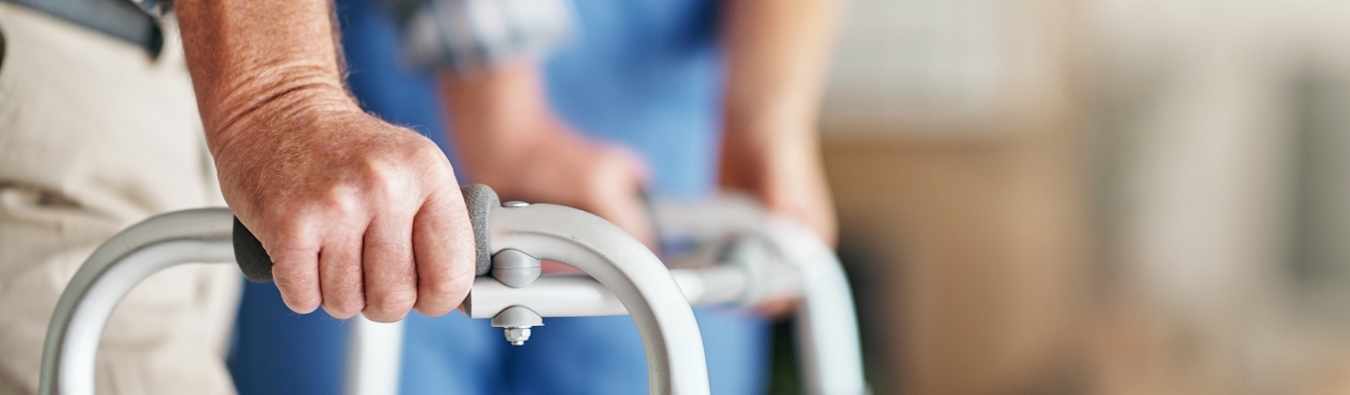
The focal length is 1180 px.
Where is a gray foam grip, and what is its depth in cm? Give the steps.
Location: (471, 199)
Edges: (236, 257), (490, 218)
Size in the image = sqrt((490 - 236)**2 + (257 - 218)**2) = 257 px
True size ~ 11.3 cm
Depth = focal length * true size / size in the image = 1180 * 11.3 / 257 = 51.9 cm
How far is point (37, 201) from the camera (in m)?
0.747
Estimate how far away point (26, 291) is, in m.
0.719
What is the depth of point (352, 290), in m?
0.506
